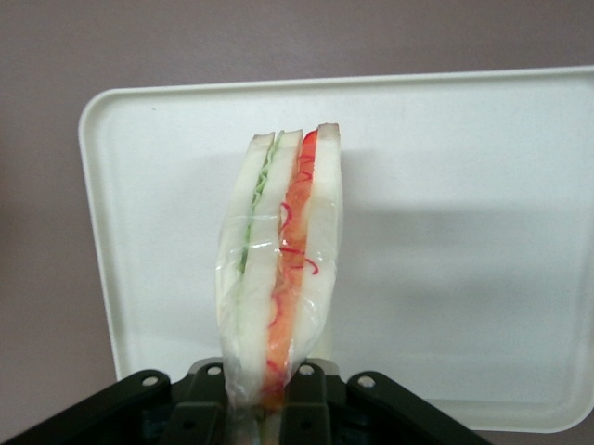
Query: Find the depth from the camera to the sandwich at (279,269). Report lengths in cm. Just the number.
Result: 13.0
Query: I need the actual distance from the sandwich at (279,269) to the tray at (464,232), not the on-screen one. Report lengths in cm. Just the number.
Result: 18.1
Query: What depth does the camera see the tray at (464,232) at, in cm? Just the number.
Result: 25.9
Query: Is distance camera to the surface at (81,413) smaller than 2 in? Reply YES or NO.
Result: NO.
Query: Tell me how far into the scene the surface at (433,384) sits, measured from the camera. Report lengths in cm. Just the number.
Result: 28.8
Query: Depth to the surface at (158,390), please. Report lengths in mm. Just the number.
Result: 107
